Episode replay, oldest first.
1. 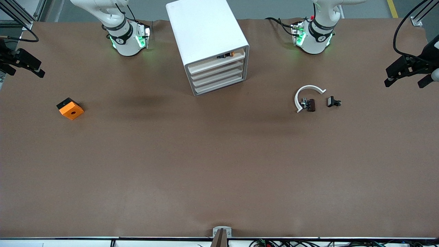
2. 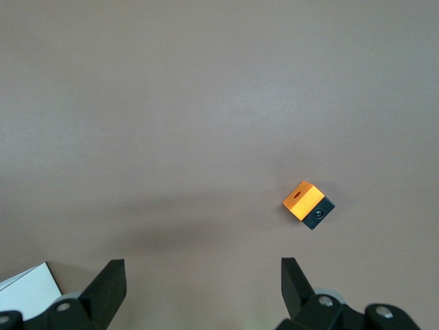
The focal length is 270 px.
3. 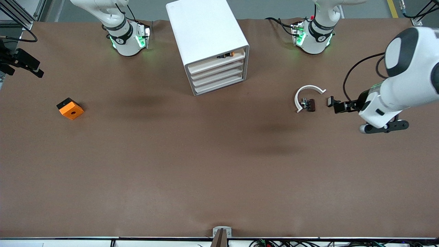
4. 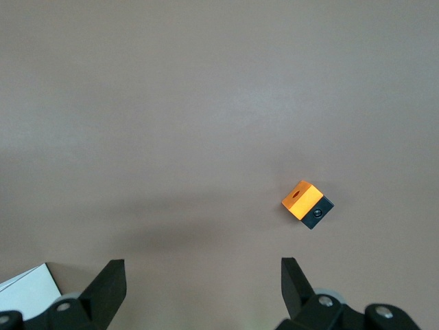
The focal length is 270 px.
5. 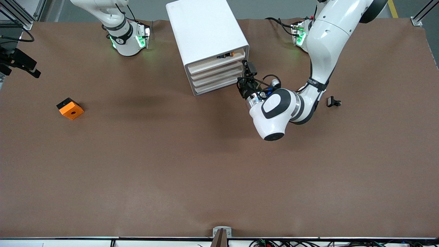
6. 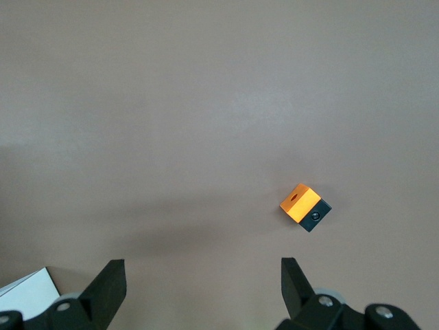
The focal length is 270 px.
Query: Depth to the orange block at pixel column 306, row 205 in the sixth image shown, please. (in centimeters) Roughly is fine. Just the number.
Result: 55
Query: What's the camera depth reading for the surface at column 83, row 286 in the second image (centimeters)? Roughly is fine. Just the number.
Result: 65
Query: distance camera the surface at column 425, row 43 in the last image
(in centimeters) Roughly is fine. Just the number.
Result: 59
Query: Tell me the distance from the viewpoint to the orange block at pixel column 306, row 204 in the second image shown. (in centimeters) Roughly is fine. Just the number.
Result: 54
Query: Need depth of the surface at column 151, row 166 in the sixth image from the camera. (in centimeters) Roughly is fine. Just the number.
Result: 62
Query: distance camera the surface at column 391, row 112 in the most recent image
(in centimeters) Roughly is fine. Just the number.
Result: 60
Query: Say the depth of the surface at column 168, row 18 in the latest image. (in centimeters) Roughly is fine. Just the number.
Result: 59
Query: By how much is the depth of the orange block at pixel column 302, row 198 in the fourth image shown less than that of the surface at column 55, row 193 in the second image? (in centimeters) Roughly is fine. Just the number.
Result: 8
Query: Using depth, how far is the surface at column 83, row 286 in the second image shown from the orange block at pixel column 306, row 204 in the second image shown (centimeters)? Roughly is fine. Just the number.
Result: 57
